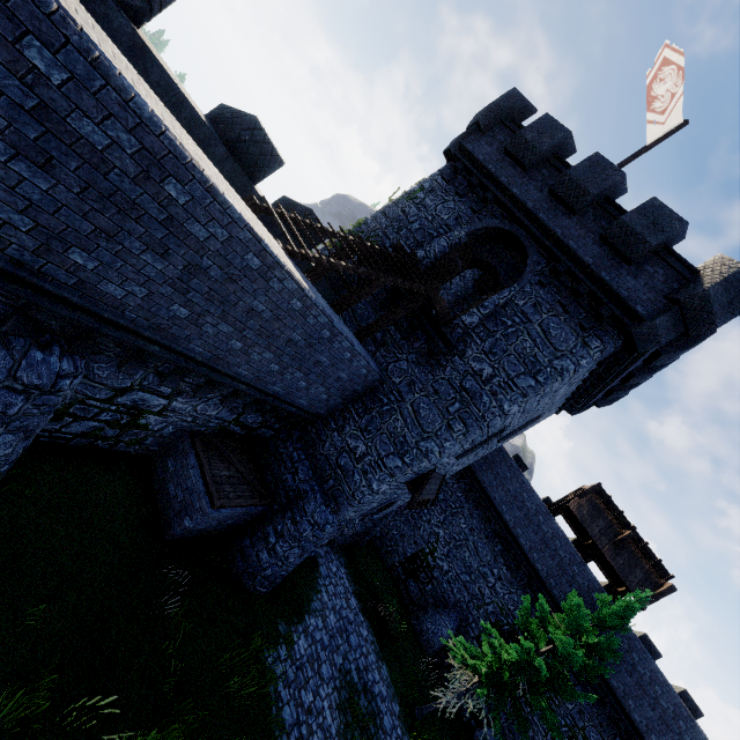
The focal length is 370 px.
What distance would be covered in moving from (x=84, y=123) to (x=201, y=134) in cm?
491

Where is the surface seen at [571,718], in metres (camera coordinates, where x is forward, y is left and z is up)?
(19.52, -10.64, -18.39)

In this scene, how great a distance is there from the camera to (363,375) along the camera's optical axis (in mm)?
11812

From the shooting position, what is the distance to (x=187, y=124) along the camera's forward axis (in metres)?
7.57

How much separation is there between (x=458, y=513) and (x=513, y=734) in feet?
37.0

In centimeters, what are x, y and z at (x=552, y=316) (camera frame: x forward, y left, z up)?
(1216, -598, 177)

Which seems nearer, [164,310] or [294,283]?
[164,310]

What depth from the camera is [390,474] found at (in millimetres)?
12133

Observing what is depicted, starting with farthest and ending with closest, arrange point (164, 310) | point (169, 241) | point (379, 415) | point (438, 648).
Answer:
point (438, 648) → point (379, 415) → point (164, 310) → point (169, 241)

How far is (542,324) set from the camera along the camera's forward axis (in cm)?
1216

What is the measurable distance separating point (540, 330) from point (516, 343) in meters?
0.89

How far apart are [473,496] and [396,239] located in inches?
681

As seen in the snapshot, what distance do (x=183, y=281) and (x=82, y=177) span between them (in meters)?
1.87

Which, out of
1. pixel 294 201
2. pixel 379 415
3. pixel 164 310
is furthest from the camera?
pixel 379 415

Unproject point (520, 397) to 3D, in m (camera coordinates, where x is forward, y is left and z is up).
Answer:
(11.73, -4.79, -0.86)

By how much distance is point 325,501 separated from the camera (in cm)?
1222

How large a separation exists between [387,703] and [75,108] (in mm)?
18979

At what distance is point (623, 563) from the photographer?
69.1 feet

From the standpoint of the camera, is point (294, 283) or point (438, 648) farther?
point (438, 648)

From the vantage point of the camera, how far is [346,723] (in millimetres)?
11766

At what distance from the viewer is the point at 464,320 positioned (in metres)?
12.8

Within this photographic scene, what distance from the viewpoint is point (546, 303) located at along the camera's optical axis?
12.3 meters

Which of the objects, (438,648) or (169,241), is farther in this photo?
(438,648)
